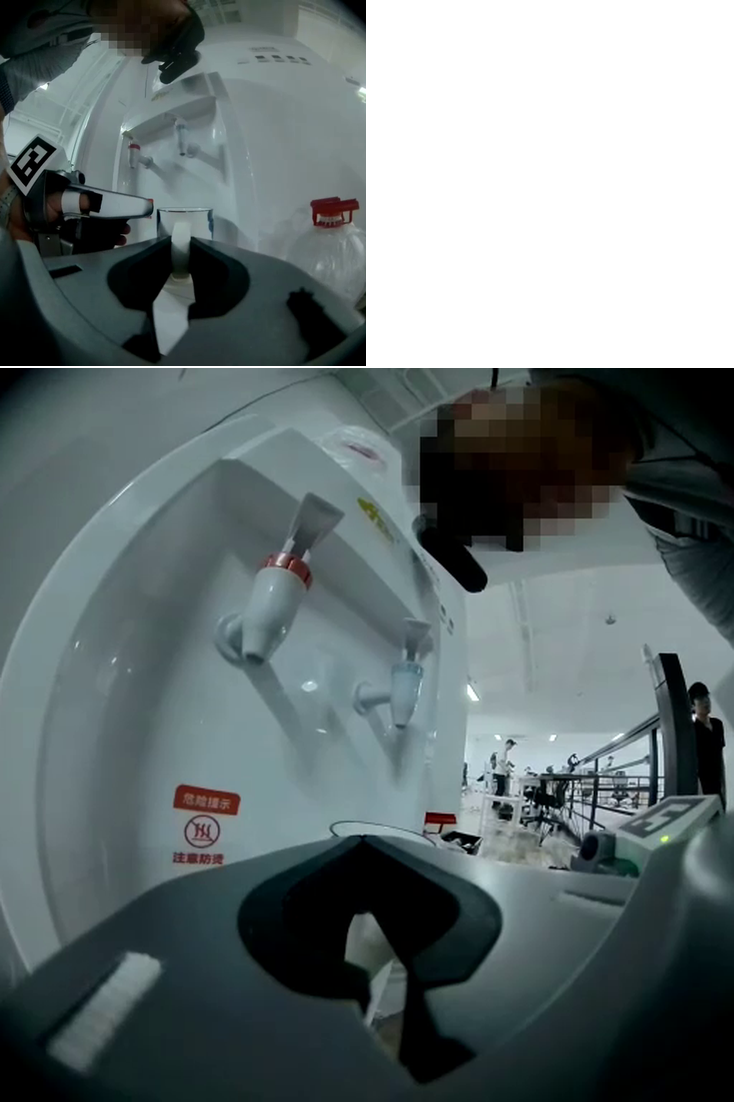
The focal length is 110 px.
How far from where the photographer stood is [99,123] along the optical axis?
1.918 ft

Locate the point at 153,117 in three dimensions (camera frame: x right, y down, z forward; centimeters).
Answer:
(-6.5, -14.5, 21.2)

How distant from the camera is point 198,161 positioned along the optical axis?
0.642 ft

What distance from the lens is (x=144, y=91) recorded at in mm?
744

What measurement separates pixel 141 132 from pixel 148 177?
120 millimetres

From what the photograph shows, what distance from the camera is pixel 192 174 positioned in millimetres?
198

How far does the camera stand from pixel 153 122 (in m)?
0.225

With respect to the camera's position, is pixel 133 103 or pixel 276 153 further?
pixel 133 103

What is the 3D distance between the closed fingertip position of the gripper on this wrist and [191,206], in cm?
8.8

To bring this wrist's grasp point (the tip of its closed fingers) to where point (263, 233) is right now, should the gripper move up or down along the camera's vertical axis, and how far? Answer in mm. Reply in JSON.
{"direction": "down", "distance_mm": 27}

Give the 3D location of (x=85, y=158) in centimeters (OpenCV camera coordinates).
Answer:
(-58.4, -14.9, 51.1)

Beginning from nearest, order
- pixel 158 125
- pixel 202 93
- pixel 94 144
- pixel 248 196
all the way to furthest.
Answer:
pixel 248 196
pixel 202 93
pixel 158 125
pixel 94 144

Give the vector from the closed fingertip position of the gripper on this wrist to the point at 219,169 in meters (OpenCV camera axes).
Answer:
(0.070, -0.075, 0.071)

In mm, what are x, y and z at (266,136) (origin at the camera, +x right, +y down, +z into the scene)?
(145, -80, 152)

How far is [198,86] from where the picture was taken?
0.178 m

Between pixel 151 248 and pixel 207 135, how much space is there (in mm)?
198

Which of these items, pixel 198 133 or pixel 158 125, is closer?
pixel 198 133

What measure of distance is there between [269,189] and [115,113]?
3.423 feet

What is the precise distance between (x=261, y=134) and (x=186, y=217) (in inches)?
7.37

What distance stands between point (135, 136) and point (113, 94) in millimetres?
878

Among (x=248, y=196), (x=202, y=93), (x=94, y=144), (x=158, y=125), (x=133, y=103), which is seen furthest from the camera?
(x=133, y=103)

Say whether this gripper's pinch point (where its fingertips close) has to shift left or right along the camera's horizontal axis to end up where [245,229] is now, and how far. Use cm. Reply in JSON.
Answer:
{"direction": "right", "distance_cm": 9.9}

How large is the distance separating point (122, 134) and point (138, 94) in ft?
2.932

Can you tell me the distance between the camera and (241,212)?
0.143 m

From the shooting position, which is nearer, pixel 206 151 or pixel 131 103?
pixel 206 151

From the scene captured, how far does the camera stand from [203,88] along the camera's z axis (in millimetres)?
173

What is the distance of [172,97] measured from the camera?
0.200 metres
